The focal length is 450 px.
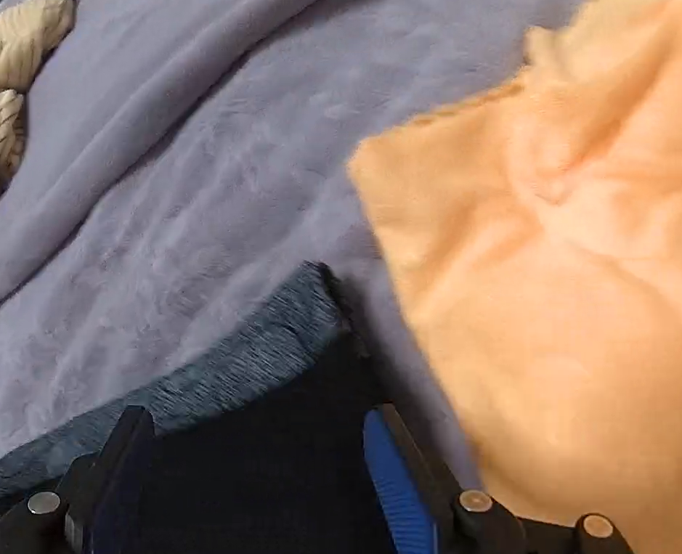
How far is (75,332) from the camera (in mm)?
294

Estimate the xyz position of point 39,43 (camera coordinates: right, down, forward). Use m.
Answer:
(-0.388, -0.331, 0.443)

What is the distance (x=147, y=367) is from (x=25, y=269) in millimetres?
217

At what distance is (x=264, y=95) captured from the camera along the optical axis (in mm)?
262

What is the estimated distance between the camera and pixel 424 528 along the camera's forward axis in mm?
76

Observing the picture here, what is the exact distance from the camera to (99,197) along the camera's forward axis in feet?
1.038

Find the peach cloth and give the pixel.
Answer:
(631,271)

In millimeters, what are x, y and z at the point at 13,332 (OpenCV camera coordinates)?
(-302, 50, 332)

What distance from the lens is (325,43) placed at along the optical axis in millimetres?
251

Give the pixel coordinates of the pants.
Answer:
(253, 518)

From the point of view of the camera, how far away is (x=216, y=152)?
10.58 inches

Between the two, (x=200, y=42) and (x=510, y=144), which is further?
(x=200, y=42)

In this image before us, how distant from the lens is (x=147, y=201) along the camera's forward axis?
0.940 ft

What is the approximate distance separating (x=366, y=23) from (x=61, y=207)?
0.922 feet

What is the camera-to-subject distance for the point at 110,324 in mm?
278

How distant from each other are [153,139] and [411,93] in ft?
0.624

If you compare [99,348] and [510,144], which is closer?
[510,144]

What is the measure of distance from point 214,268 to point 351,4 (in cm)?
18.9
